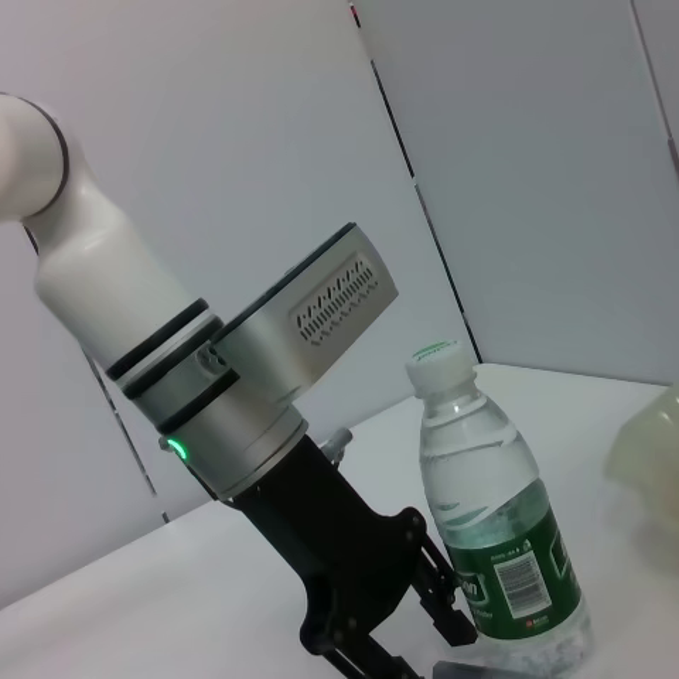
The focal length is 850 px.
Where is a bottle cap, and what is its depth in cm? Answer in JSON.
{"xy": [440, 367], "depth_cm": 41.8}
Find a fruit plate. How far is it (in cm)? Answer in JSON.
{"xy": [671, 451], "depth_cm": 55.7}
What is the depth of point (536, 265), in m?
0.857
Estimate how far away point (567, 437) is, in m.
0.734
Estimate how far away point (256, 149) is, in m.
0.914
